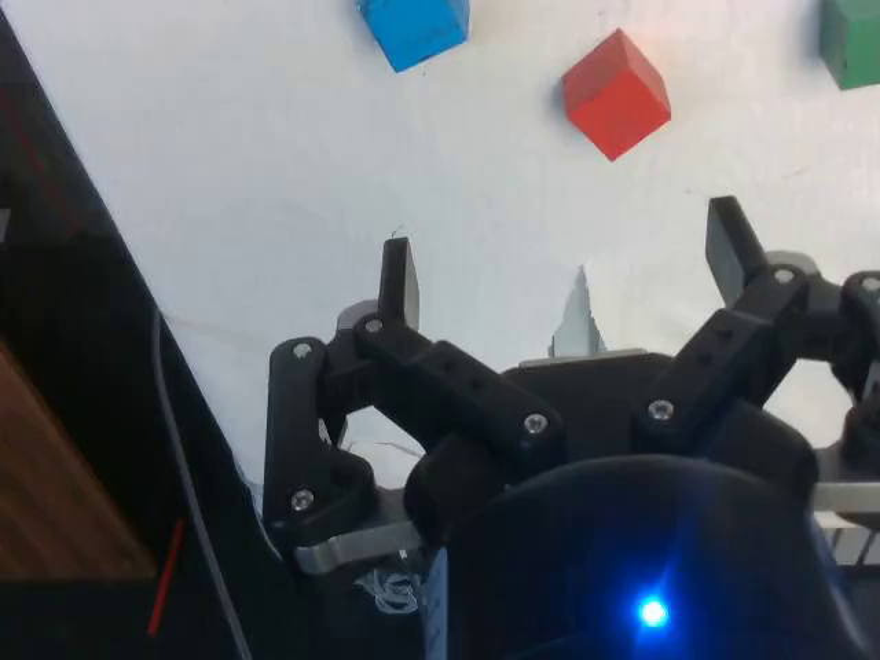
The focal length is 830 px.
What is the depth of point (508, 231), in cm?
66.7
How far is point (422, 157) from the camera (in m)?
0.62
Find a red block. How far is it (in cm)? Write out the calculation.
Position in the image: (615, 92)
Endpoints: (581, 58), (646, 135)
Size in the image = sqrt((646 - 581)**2 + (135 - 58)**2) = 101 px
Real size ~ 6.8 cm
Distance = focal length * real size / size in the image = 830 * 6.8 / 101 = 55.9 cm
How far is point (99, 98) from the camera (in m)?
0.60
